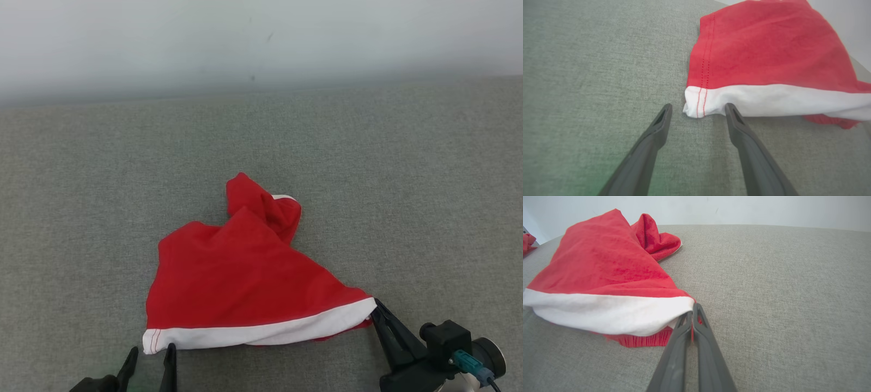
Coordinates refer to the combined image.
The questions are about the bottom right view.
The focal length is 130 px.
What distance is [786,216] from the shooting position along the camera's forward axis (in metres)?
0.441

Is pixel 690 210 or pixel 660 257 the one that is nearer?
pixel 660 257

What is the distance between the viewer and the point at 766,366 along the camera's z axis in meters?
0.107

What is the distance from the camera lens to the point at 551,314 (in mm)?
113

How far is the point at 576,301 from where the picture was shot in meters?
0.109

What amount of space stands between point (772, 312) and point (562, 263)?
0.225 metres

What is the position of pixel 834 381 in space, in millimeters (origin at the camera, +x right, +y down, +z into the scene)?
(105, 59, 95)

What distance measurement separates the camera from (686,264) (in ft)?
0.658

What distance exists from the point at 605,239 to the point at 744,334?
0.589 ft

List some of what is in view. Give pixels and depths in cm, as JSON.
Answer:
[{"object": "cloth", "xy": [604, 274], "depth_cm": 13.3}]

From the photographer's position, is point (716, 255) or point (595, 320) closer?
point (595, 320)

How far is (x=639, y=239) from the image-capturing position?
0.191 m

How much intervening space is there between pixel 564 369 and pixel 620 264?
0.121m

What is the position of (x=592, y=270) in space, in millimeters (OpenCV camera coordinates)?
(-106, -34, 131)

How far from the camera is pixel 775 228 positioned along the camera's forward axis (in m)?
0.290

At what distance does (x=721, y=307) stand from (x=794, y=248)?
0.177 meters

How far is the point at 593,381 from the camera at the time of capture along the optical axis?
0.387ft

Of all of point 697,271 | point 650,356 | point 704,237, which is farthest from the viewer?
point 704,237
